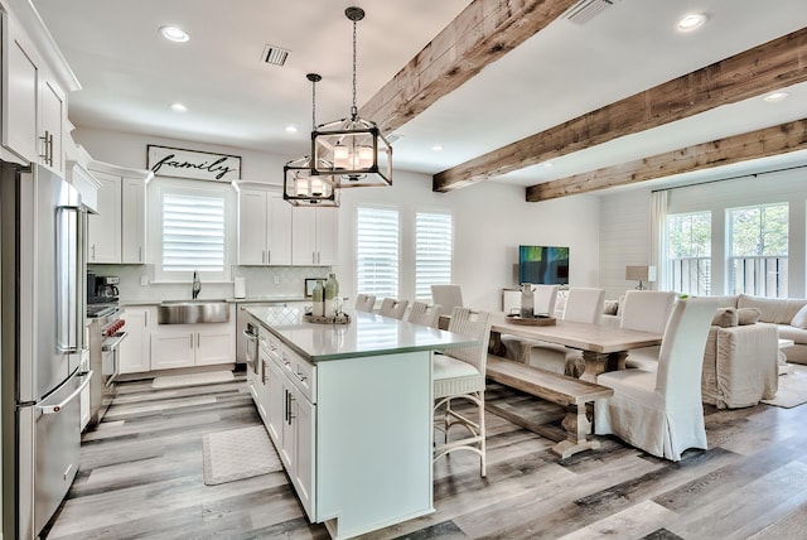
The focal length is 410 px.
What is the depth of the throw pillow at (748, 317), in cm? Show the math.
Edges: (737, 315), (761, 315)
True size ~ 24.1 cm
Apparent size = 761 - 737 = 24 px
Depth = focal length * true size / apparent size = 410 * 24.1 / 24 = 411.7 cm
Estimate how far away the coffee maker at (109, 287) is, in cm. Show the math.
Edges: (107, 275), (107, 302)
True size ~ 30.3 cm
Apparent size = 302 - 275 = 27 px
Depth = focal length * true size / apparent size = 410 * 30.3 / 27 = 460.1 cm
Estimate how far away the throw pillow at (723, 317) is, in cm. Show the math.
Edges: (713, 319), (738, 319)
True size ~ 24.5 cm
Apparent size = 738 - 713 = 25 px
Depth = focal length * true size / apparent size = 410 * 24.5 / 25 = 401.8 cm
